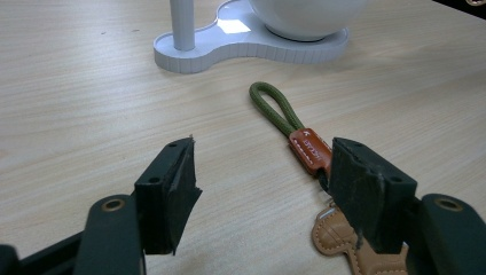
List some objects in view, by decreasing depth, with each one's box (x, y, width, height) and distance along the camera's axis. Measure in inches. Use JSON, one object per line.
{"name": "white mug stand", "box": [154, 0, 194, 73], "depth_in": 10.8}
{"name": "green cord leather keychain", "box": [249, 81, 83, 110], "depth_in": 6.3}

